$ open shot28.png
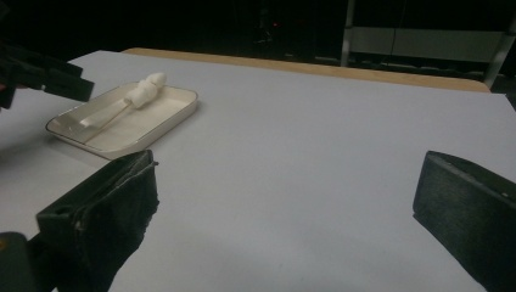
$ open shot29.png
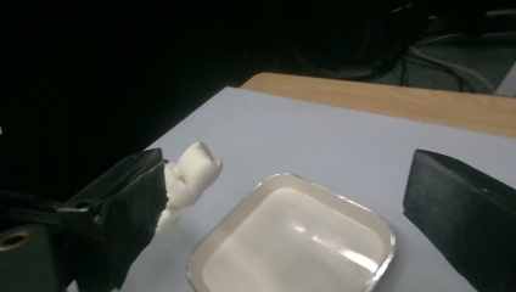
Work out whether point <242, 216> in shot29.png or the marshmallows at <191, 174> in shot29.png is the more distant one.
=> Point <242, 216> in shot29.png.
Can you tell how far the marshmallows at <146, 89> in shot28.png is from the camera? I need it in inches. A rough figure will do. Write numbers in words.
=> Fifteen inches.
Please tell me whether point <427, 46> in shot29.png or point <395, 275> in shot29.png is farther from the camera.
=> Point <427, 46> in shot29.png.
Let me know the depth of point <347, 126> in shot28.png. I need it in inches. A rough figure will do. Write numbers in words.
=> Twelve inches.
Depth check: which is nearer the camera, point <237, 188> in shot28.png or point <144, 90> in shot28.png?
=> Point <237, 188> in shot28.png.
